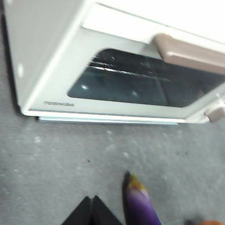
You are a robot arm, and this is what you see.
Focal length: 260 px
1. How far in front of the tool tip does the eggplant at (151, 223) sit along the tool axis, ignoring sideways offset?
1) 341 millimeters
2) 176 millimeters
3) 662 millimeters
2
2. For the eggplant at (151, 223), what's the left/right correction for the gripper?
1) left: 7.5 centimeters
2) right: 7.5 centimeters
2
